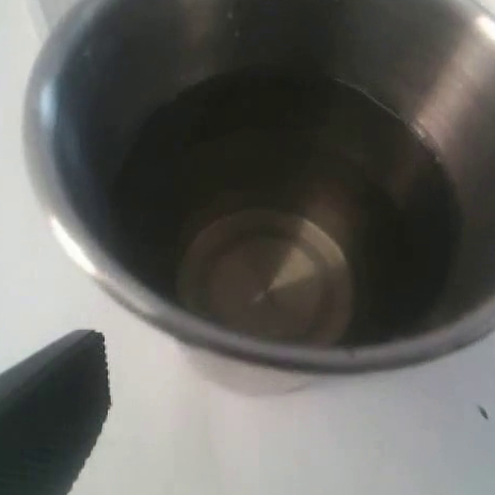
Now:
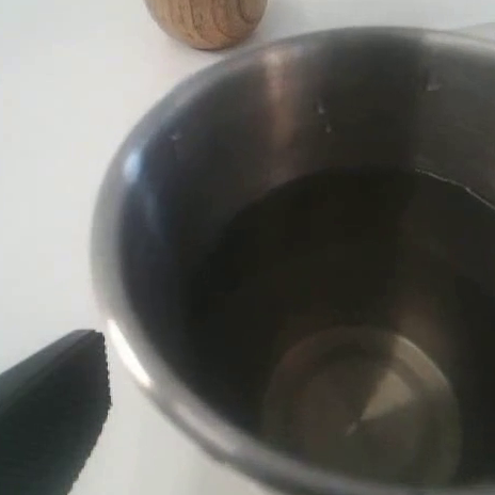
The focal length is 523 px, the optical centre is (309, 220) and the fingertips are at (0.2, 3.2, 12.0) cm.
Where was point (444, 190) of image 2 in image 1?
[348, 95]
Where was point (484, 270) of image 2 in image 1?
[381, 163]
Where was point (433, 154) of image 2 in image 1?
[338, 60]
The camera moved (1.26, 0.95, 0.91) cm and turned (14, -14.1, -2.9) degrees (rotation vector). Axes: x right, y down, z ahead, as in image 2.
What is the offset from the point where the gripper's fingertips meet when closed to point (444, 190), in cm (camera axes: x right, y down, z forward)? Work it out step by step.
Match in image 1: (348, 95)
Lens distortion: small
Corrected for the turn = (348, 95) rotated by (-14, 14.1, 2.9) degrees = (483, 228)
Shift in x = 483 - 444 = 39 px
Pixels from centre = 483 - 309 = 174 px
Depth = (focal length * move right - pixels from centre * move ahead) / shift = (523 * 1.26 - 174 * 0.91) / 39 = (658.98 - 158.34) / 39 = 500.64 / 39 = 12.8 cm
Right of the camera = (x - centre x) * depth / focal length = (444 - 309) * 12.8 / 523 = 3.3 cm
Down from the camera = (y - centre y) * depth / focal length = (190 - 220) * 12.8 / 523 = -0.7 cm
Offset = (right, down, depth) - fingertips = (3.3, -0.7, 12.8) - (0.2, 3.2, 12.0) = (3.1, -3.9, 0.8) cm
If I closed now, would that point be between the fingertips? no
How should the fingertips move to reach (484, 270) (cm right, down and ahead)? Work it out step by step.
Match in image 1: (381, 163)
Lens distortion: small
Corrected for the turn = (381, 163) rotated by (-14, 14.1, 2.9) degrees = (521, 300)
Shift in x = 521 - 484 = 37 px
Pixels from centre = 521 - 309 = 212 px
Depth = (focal length * move right - pixels from centre * move ahead) / shift = (523 * 1.26 - 212 * 0.91) / 37 = (658.98 - 192.92) / 37 = 466.06 / 37 = 12.6 cm
Right of the camera = (x - centre x) * depth / focal length = (484 - 309) * 12.6 / 523 = 4.2 cm
Down from the camera = (y - centre y) * depth / focal length = (270 - 220) * 12.6 / 523 = 1.2 cm
Offset = (right, down, depth) - fingertips = (4.2, 1.2, 12.6) - (0.2, 3.2, 12.0) = (4.0, -2.0, 0.6) cm
If I closed now, would that point be between the fingertips? maybe
